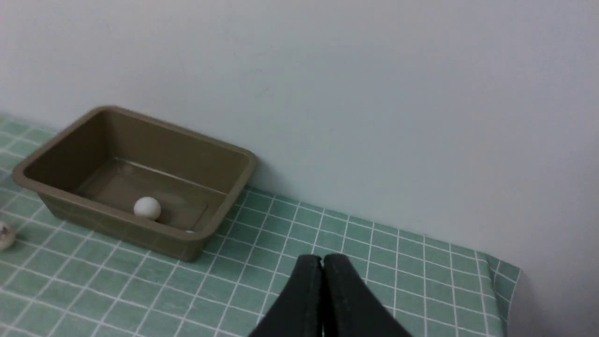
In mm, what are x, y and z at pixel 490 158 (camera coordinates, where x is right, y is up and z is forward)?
(285, 27, 669)

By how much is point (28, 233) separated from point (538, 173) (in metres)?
0.787

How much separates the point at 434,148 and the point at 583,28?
0.813ft

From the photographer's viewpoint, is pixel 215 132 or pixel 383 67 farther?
pixel 215 132

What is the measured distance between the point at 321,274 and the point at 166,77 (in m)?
0.676

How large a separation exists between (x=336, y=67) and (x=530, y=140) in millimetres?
309

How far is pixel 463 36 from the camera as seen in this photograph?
1.851 ft

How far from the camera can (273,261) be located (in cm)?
68.2

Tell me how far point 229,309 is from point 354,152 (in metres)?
0.318

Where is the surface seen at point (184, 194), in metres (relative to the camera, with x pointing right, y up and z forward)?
(-0.224, -0.032, 0.768)

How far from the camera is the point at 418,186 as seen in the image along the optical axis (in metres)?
0.730

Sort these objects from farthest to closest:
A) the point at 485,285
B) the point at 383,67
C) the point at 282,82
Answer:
the point at 485,285 → the point at 282,82 → the point at 383,67

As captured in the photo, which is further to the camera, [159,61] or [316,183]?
[316,183]

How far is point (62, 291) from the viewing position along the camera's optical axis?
582mm

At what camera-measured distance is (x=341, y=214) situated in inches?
31.37

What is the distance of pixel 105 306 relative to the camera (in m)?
0.576

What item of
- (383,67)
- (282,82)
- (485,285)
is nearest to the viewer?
(383,67)

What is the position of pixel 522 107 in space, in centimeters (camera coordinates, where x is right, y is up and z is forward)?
(30.5, 9.8, 60.7)

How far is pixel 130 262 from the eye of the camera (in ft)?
2.084

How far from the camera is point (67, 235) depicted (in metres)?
0.654

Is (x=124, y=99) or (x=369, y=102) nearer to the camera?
(x=369, y=102)

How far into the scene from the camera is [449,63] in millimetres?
591

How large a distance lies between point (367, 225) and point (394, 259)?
0.083 meters
